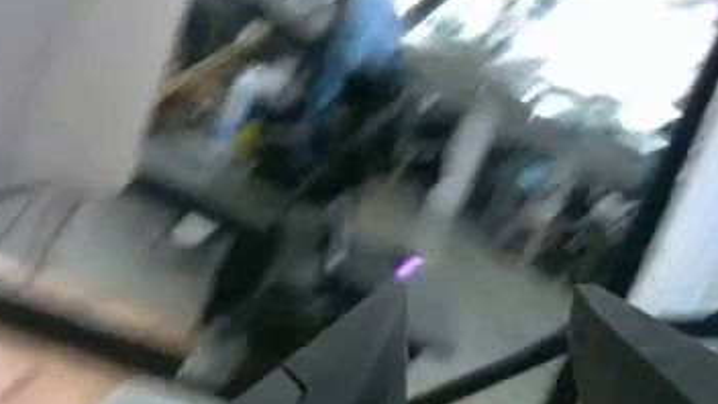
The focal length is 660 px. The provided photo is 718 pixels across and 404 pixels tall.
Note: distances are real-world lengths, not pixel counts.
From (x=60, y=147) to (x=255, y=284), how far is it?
41.0cm

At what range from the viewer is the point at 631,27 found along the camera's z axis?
13.637ft

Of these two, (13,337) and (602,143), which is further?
(602,143)

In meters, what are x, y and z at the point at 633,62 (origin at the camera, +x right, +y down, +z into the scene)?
(1.820, -0.927, 4.196)

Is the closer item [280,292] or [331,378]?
[331,378]

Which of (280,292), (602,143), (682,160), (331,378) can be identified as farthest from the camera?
(602,143)

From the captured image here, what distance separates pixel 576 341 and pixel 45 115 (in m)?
0.349

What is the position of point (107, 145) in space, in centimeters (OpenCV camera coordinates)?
(-15.5, -3.5, 42.9)

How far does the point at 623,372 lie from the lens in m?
0.080

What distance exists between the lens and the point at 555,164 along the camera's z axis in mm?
4416

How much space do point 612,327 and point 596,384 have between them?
1.0cm

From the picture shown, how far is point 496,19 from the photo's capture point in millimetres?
4280

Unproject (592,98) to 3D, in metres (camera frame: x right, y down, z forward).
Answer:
(1.575, -0.694, 4.300)

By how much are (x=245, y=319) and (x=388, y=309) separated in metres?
0.701

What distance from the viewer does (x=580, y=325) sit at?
0.097 m

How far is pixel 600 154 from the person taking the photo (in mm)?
4342

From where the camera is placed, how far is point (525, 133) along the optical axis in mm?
4443

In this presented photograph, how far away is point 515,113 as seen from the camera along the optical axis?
14.531 ft

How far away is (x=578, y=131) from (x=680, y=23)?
95.1cm

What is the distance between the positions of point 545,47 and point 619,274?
3.911 meters

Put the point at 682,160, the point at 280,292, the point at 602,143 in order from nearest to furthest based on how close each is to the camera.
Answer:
1. the point at 682,160
2. the point at 280,292
3. the point at 602,143

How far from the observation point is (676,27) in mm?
4091
